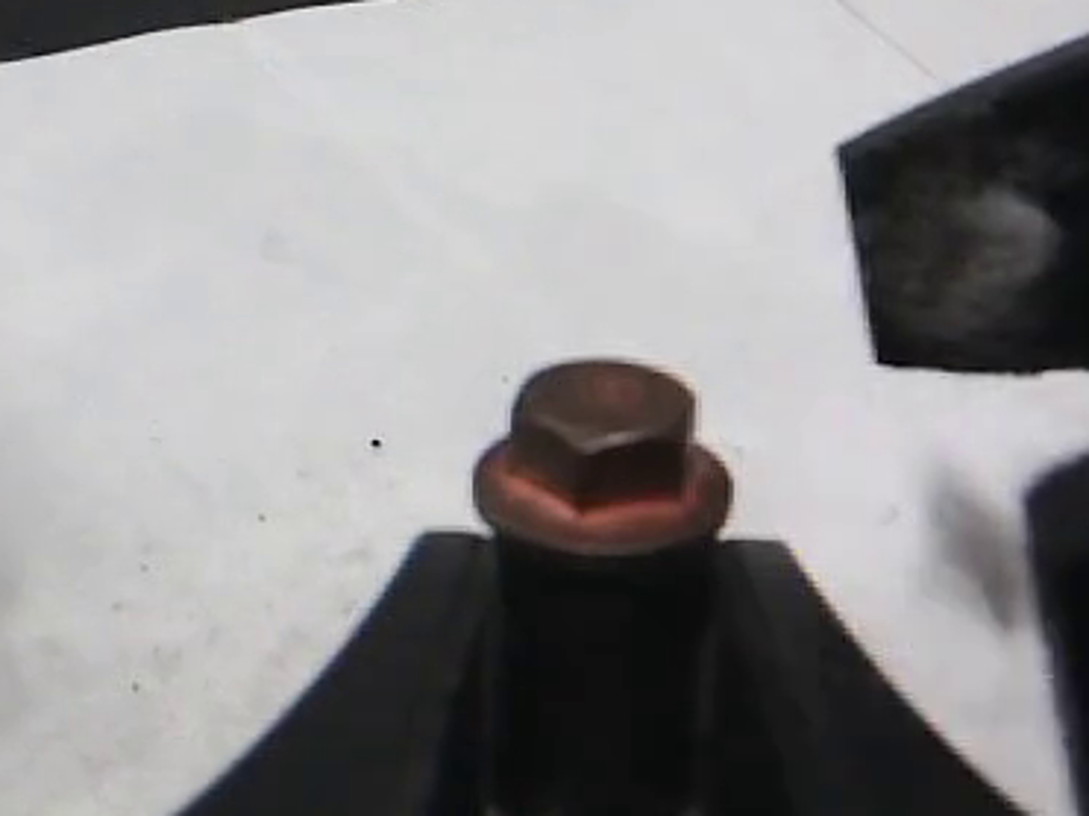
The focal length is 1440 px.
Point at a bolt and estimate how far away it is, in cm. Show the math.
Pixel: (600, 468)
Opposite edges: (485, 457), (711, 457)
Size in the image = 711 − 485 = 226 px
Actual size ≈ 1.8 cm
Distance from the camera = focal length × actual size ÷ size in the image = 1440 × 1.8 ÷ 226 = 11.5 cm
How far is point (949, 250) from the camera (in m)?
0.127
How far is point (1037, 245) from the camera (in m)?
0.126
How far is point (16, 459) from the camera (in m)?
0.433
